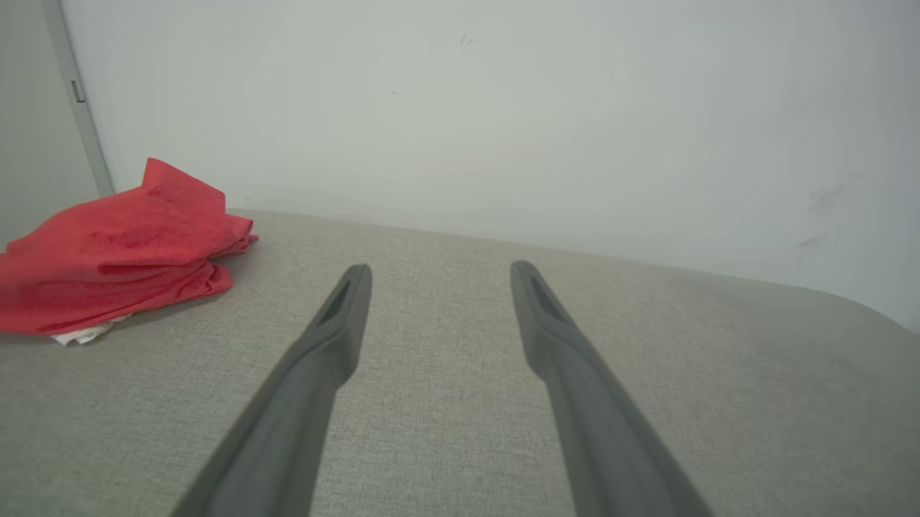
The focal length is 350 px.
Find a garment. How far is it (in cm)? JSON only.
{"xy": [110, 263], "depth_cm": 22.9}
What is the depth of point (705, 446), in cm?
24.0
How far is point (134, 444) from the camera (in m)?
0.193
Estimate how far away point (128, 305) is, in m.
0.256
